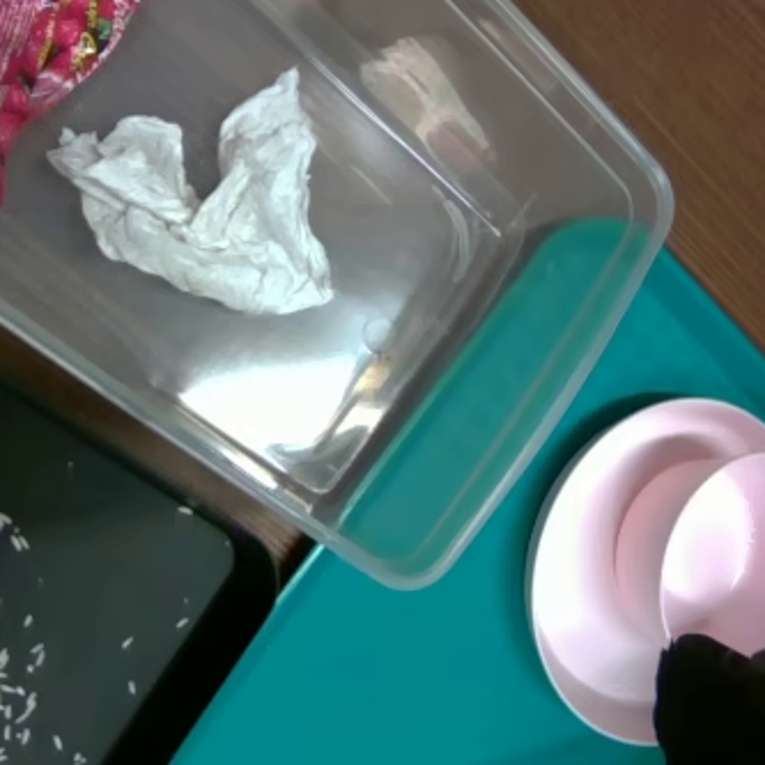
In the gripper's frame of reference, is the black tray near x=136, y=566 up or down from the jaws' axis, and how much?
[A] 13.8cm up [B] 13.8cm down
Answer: B
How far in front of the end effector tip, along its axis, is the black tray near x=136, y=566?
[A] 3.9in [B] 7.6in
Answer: B
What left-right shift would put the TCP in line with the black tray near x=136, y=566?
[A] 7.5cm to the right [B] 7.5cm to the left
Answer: B
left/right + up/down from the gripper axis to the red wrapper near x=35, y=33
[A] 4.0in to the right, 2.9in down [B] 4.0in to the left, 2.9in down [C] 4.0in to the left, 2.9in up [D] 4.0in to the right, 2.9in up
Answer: C
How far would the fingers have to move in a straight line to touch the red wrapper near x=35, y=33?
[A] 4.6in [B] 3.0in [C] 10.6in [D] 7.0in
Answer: C
